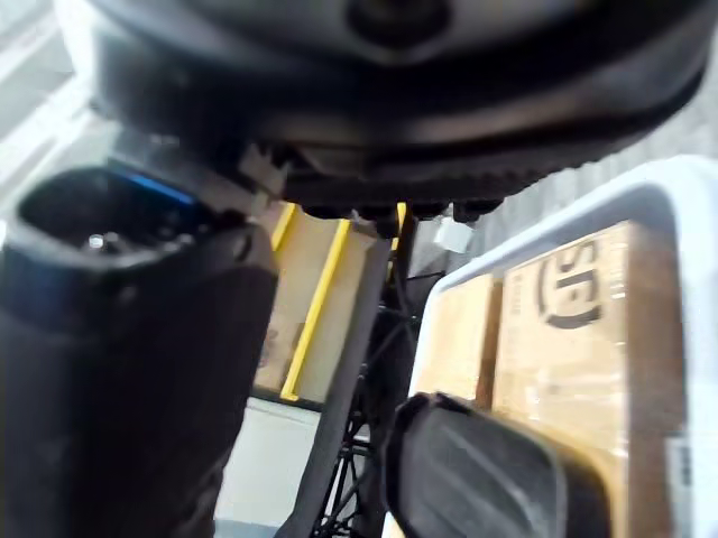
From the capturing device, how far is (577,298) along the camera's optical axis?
0.889ft

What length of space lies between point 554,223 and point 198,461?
0.363 meters

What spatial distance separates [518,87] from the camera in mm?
48

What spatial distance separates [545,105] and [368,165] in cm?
2.9

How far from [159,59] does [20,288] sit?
3.7cm

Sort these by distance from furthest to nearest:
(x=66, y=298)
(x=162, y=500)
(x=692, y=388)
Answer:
(x=692, y=388), (x=162, y=500), (x=66, y=298)

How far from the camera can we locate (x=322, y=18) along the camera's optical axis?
0.043m

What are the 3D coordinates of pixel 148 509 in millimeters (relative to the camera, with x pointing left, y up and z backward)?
(41, -45, -64)

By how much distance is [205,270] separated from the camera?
0.191 feet

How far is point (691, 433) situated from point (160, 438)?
0.242 metres

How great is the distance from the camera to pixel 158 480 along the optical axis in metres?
0.063

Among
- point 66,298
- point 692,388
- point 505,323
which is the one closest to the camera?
point 66,298

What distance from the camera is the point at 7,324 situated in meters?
0.046

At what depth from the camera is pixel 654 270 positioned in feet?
0.724

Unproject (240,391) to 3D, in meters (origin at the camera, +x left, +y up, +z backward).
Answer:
(0.028, -0.026, -0.076)

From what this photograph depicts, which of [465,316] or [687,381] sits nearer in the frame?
[687,381]

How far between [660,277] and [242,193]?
0.262 meters

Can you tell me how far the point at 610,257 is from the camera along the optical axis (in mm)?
255

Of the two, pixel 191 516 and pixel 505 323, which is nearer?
pixel 191 516

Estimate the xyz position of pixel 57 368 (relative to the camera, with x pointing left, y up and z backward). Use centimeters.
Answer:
(4.3, -1.3, -4.7)

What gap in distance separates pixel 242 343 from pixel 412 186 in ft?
0.165

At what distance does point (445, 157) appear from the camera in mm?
59

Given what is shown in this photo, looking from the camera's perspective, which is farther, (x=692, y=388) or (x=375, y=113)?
(x=692, y=388)
